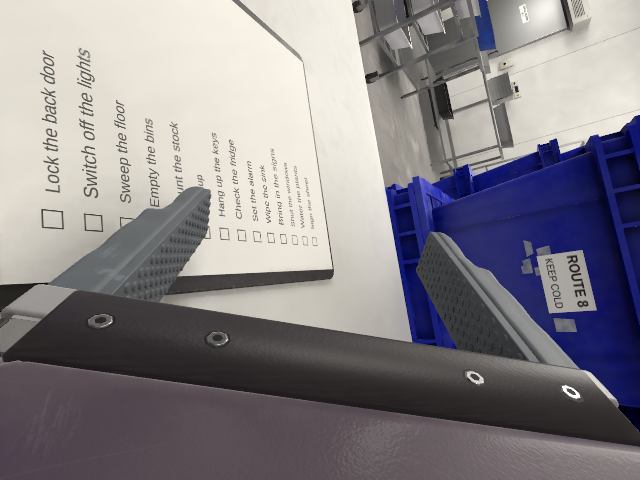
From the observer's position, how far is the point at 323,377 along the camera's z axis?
0.064 m

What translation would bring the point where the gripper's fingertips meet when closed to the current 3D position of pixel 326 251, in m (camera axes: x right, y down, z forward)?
(0.007, 0.015, 0.147)

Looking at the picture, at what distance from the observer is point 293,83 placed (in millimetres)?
339

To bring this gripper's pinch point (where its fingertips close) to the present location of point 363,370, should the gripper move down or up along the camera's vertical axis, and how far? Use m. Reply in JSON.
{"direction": "down", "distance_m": 0.028}

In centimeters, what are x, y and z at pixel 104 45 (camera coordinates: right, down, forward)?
(-10.5, -9.5, 17.7)

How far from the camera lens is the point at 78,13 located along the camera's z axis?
168mm

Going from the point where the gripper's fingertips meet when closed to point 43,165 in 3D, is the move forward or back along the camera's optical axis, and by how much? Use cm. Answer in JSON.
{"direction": "back", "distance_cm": 4.2}

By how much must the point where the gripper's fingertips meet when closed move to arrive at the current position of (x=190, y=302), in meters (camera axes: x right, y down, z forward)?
(-0.070, 0.038, 0.011)

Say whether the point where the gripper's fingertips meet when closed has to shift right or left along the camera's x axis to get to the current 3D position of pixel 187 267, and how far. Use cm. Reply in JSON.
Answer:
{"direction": "left", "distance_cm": 7.0}

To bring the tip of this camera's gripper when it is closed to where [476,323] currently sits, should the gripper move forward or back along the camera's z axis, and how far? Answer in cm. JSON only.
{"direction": "back", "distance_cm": 5.7}

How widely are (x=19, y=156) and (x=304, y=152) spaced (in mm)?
225

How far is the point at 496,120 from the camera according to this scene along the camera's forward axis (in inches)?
184.51

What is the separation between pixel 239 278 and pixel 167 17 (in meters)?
0.163

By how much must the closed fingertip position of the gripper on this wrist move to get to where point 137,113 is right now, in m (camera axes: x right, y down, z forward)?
(-0.093, -0.061, 0.000)

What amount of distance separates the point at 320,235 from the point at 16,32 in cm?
23.4

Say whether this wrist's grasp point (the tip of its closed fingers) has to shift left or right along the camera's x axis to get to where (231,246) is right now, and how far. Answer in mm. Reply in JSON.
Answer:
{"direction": "left", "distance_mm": 55}

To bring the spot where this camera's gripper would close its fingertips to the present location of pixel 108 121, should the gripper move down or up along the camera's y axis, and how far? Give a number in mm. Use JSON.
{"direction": "up", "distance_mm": 52}

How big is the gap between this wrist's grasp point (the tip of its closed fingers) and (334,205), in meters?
0.194

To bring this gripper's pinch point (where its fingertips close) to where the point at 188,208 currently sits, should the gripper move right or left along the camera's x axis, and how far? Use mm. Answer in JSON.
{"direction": "left", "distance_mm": 53}

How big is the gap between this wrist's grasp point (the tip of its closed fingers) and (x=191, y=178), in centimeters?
8.3
